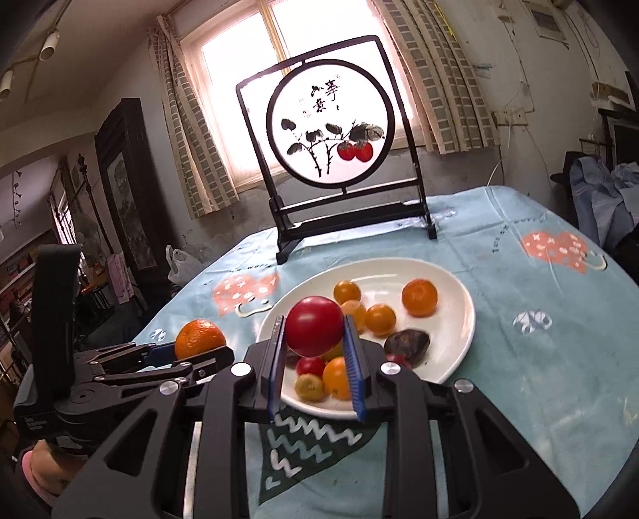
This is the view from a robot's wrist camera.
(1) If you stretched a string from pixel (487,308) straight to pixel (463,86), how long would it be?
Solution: That's roughly 941 mm.
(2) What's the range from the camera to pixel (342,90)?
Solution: It's about 418 mm away.
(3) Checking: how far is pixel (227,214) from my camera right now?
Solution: 1394 mm from the camera.
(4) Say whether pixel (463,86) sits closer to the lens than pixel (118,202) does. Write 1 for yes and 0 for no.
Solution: 1
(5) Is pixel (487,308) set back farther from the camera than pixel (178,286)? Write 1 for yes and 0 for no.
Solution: 0
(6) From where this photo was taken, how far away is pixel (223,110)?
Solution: Looks like 1147 mm.
